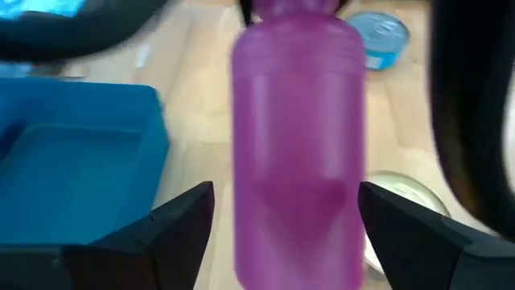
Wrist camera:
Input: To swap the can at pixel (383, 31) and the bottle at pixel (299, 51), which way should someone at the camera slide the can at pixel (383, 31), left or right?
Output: Left
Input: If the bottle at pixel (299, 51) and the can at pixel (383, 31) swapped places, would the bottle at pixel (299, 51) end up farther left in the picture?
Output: No
